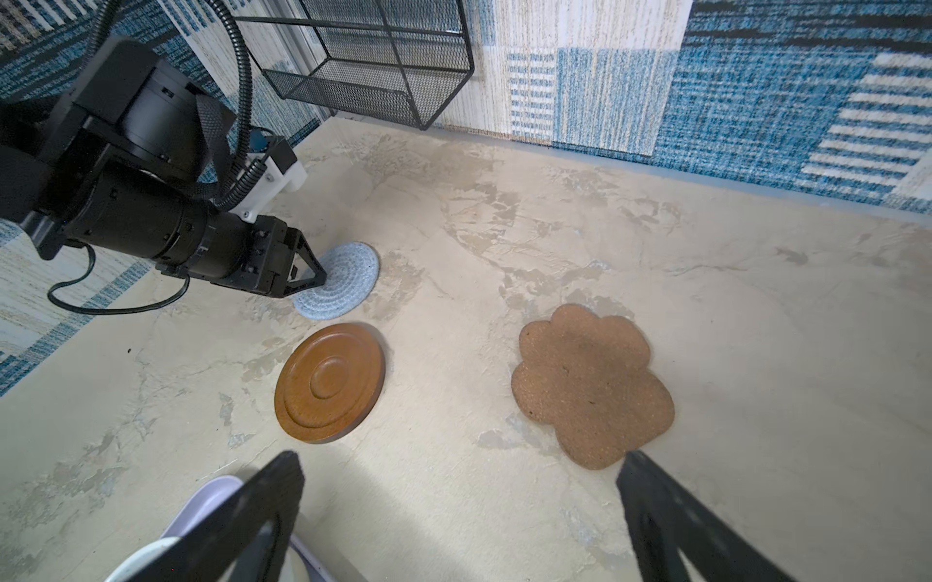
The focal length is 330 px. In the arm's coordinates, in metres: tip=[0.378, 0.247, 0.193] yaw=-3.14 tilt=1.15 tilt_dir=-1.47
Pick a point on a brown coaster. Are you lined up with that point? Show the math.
Brown coaster: at (584, 382)
Going straight down, the gripper lands at: (510, 528)
Gap right in the image: about 0.070 m
Gap up in the image: about 0.089 m
Image right, in the arm's axes = (cos(yaw), sin(yaw)) = (cos(-3.14), sin(-3.14)) = (-1.000, -0.002)
Image up, in the arm's axes = (-sin(yaw), cos(yaw)) = (0.002, -1.000)
Move = gap right * image right + gap up * image up = 0.070 * (-1.000, -0.002) + 0.089 * (0.002, -1.000) = (-0.070, -0.089) m
Goal = tip + move = (0.378, 0.247) + (-0.070, -0.089) = (0.308, 0.158) m
Distance to move = sqrt((-0.070)^2 + (-0.089)^2) = 0.113 m
Lined up (within 0.02 m)? 0.113 >= 0.02, so no
